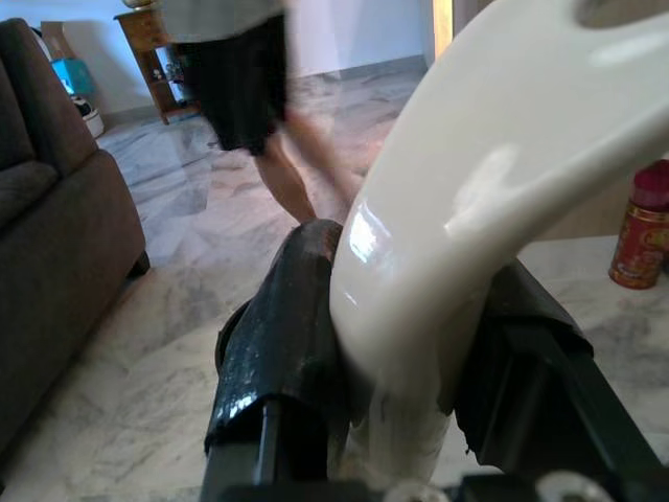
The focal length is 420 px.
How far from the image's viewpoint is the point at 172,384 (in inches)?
44.07

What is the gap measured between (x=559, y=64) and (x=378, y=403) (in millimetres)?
58

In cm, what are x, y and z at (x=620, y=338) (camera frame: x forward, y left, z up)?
(96.3, -64.7, -20.8)

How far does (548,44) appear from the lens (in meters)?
0.064

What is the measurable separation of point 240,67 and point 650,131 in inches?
38.34

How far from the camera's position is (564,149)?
6.1 centimetres

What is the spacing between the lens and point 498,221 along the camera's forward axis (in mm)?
66

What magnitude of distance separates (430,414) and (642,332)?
1.135m

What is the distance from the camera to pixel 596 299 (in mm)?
1059

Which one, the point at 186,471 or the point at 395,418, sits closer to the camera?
the point at 395,418

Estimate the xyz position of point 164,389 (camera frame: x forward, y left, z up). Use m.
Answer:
(1.109, 0.448, -0.374)

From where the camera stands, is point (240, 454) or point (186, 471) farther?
point (186, 471)

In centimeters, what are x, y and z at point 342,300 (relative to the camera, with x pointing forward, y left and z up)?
(6.3, -0.1, -0.8)

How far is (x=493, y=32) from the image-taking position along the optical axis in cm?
7.3

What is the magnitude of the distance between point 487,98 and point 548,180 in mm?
18

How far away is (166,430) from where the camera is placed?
1.010 m

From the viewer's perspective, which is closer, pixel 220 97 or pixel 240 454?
pixel 240 454

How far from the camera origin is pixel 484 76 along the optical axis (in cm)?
7.1

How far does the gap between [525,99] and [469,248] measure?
2.5 cm

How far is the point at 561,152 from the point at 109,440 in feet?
3.990

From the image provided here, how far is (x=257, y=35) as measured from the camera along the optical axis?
901 mm
